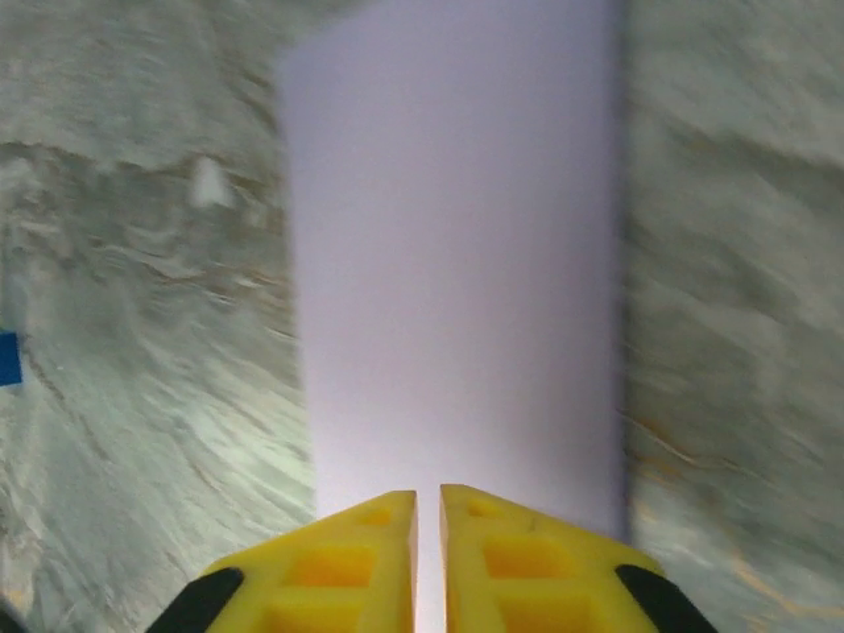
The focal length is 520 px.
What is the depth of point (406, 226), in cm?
13.2
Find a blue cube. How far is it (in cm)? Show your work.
Location: (9, 355)
Endpoints: (11, 332), (11, 384)
Size in pixels = 384 - 332 = 52 px
Actual size ~ 3.2 cm
Depth = focal length * actual size / size in pixels = 520 * 3.2 / 52 = 32.0 cm
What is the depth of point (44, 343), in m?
0.290
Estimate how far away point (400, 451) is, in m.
0.143
